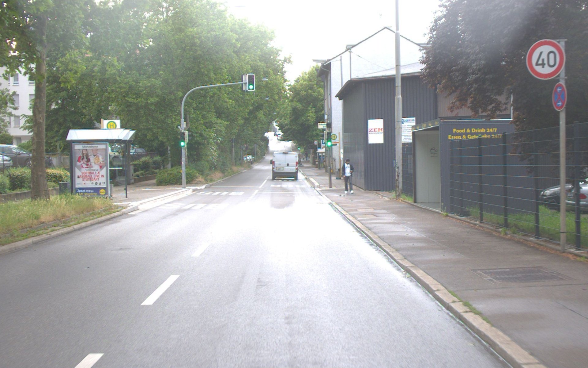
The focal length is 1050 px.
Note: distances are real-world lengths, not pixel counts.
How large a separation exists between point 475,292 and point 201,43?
176 ft

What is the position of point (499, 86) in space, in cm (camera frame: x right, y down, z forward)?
(372, -167, 1888)

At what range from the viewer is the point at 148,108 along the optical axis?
65169 millimetres

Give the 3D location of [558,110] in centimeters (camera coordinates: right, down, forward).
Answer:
(470, -121, 1850)

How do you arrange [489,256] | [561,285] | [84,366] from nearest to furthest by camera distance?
[84,366]
[561,285]
[489,256]

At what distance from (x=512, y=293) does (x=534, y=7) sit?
19.6 ft

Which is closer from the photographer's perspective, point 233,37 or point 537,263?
point 537,263

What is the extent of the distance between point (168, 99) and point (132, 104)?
2268 millimetres

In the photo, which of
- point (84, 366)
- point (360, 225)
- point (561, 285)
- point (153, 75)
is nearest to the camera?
point (84, 366)

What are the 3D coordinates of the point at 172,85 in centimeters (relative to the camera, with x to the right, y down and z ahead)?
(-759, -598, 6640)

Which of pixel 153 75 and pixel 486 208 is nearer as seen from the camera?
pixel 486 208

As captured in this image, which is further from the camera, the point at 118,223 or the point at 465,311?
the point at 118,223

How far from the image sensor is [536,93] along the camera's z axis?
1846cm

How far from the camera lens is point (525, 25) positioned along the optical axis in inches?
635

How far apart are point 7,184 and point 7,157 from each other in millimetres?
4253

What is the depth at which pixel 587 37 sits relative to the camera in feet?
61.0

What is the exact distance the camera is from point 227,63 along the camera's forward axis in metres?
68.4

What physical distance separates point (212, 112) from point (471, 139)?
5115 centimetres

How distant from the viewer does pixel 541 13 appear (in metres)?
15.9

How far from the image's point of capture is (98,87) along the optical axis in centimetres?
6726

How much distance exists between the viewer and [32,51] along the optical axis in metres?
27.6

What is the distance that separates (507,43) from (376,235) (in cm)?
506

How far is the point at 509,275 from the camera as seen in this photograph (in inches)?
525
